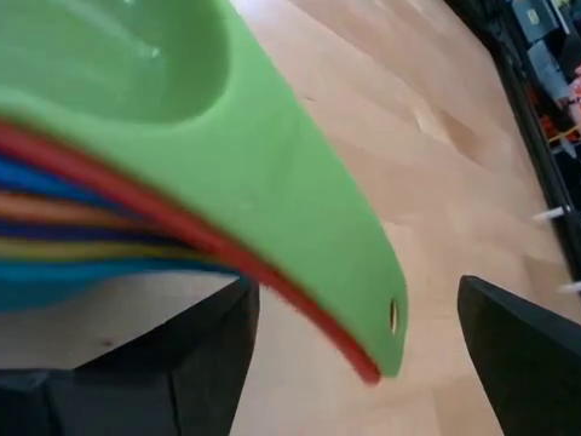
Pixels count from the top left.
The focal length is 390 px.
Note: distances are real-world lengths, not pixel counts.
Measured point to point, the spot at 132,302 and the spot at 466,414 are 20.2 cm apart.
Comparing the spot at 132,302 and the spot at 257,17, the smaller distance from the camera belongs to the spot at 132,302.
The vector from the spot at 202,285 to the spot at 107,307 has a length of 3.2 cm.
